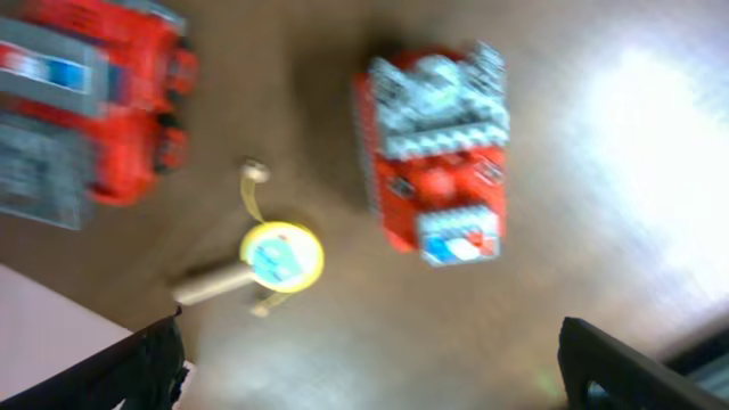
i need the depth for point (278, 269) 24.6cm
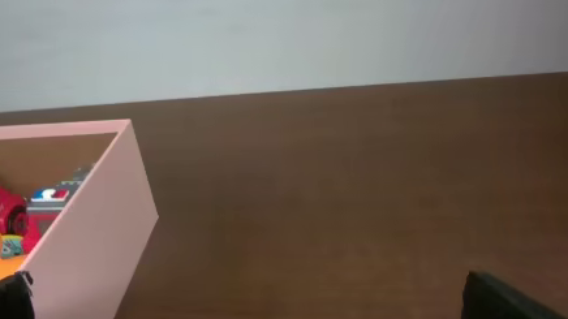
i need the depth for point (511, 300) 8.5cm
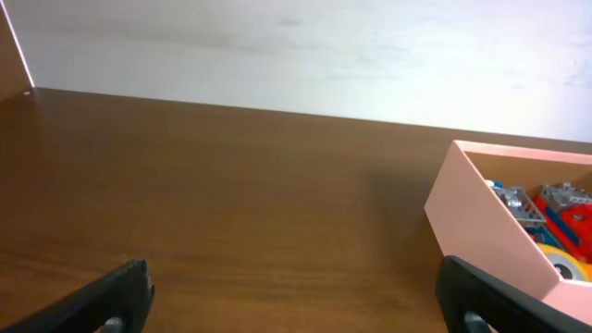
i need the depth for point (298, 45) 54.8cm
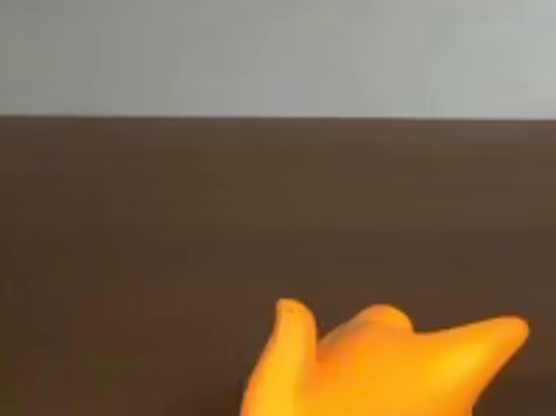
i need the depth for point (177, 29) 64.5cm
